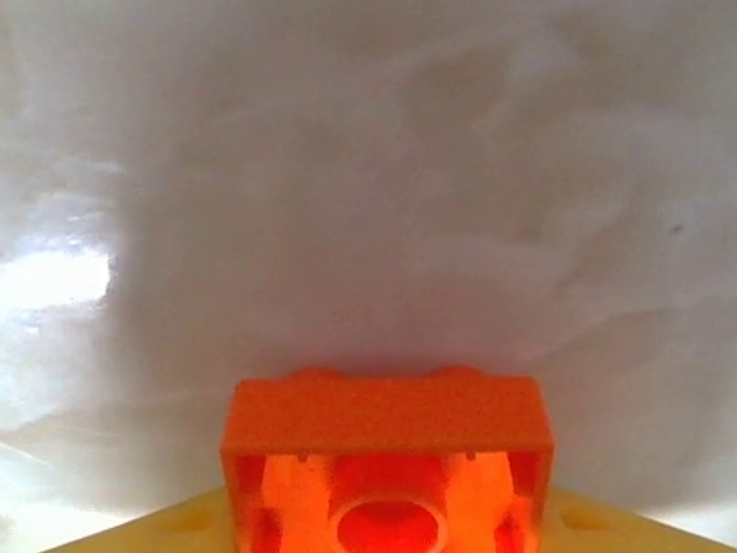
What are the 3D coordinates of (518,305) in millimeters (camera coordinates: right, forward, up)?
(16, 76, -3)

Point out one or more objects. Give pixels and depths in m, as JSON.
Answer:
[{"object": "small orange-red brick", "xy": [388, 435], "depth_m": 0.071}]

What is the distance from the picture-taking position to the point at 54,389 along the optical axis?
3.28 inches

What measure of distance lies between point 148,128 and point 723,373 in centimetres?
6.8

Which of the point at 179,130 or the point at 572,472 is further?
the point at 572,472

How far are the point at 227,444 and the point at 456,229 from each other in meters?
0.031

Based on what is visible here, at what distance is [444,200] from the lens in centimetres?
6.9

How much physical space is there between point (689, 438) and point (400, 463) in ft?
0.122

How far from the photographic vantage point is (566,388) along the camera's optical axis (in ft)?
0.269

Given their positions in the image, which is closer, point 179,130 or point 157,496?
point 179,130

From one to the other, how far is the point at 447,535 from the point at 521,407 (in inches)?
0.64

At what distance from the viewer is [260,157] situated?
2.62 inches

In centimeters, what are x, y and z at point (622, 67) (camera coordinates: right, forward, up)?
(2.2, 6.1, 1.8)

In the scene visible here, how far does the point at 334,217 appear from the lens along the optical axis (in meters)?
0.070

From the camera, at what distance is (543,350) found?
3.10 inches

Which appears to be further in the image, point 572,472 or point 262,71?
point 572,472

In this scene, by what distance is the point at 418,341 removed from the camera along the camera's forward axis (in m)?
0.078

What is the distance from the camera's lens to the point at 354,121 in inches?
2.54
